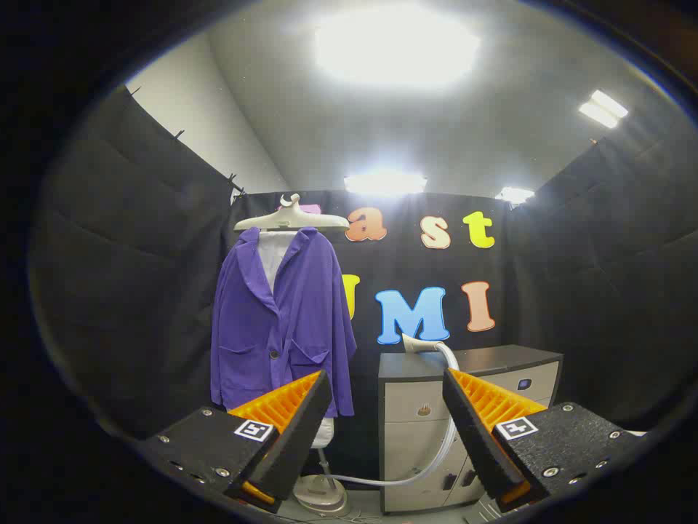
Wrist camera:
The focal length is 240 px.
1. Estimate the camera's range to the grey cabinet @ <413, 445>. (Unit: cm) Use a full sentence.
The estimated depth of the grey cabinet @ <413, 445> from the camera is 41.5 centimeters.
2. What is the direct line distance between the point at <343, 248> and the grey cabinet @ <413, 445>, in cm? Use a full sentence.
A straight line from the point at <343, 248> to the grey cabinet @ <413, 445> would be 107.3 centimeters long.
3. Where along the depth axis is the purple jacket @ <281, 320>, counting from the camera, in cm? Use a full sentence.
The range from the camera to the purple jacket @ <281, 320> is 55.7 centimeters.
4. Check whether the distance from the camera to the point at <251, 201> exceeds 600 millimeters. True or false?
True.
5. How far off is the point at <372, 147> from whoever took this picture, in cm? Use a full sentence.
The point at <372, 147> appears at a camera distance of 273.2 centimeters.
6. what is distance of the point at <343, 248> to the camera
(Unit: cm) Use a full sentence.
The estimated depth of the point at <343, 248> from the camera is 127.6 centimeters.
